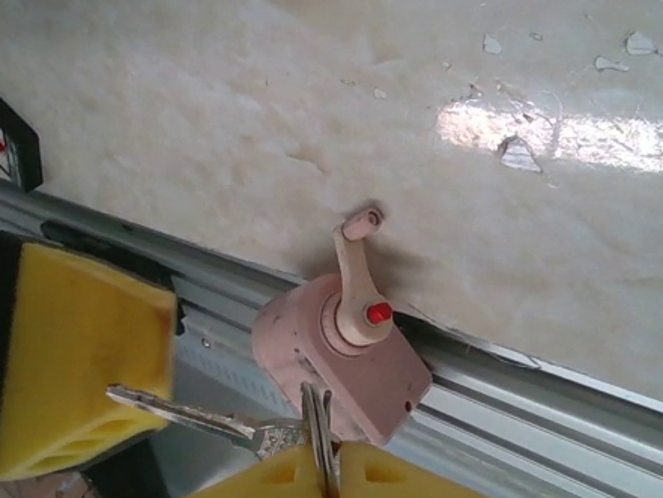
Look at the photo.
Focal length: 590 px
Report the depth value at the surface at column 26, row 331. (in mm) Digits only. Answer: 140
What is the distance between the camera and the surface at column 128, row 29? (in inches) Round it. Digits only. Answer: 13
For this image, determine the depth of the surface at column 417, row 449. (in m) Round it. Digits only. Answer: 0.38
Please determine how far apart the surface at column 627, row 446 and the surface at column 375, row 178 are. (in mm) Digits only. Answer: 167
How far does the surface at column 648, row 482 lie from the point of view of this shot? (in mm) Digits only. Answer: 270
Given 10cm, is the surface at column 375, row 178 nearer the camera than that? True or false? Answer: false
